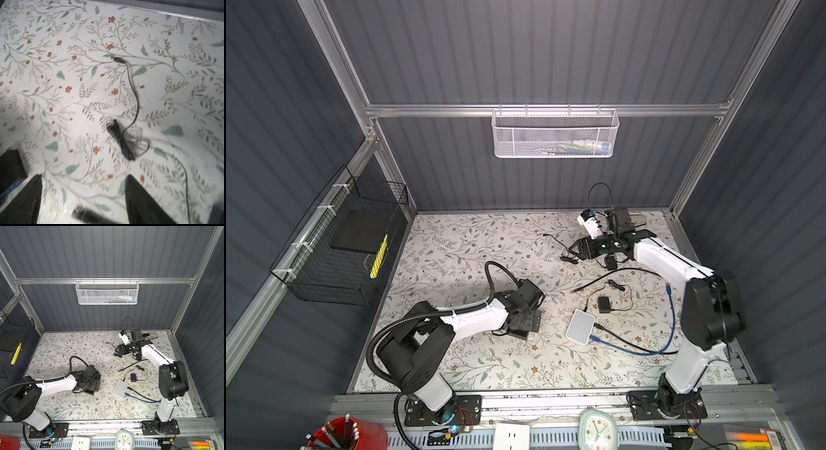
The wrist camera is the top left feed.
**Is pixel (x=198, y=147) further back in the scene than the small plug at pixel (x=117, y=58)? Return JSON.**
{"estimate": false}

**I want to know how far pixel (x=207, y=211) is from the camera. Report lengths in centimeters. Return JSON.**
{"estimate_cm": 20.4}

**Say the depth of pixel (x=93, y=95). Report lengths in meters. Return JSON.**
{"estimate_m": 0.269}

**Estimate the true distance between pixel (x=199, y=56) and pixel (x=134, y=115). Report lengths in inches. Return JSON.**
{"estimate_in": 5.9}

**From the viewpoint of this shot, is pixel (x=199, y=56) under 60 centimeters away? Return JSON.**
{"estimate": true}

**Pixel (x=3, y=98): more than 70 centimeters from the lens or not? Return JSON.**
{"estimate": false}

